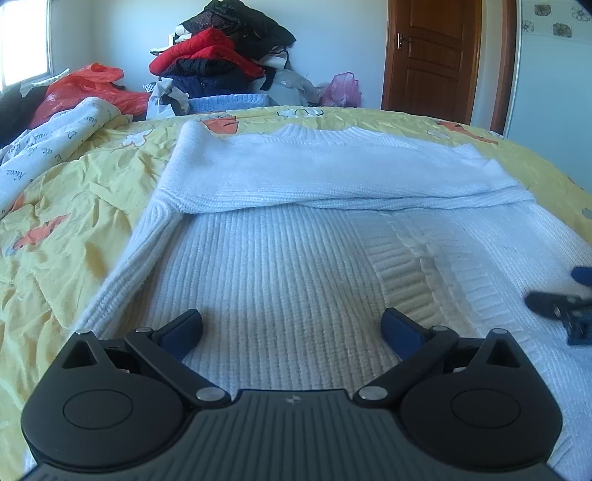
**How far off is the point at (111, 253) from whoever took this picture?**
7.4 inches

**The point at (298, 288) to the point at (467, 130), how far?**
27.9 inches

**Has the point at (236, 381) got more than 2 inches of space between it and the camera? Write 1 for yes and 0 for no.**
1

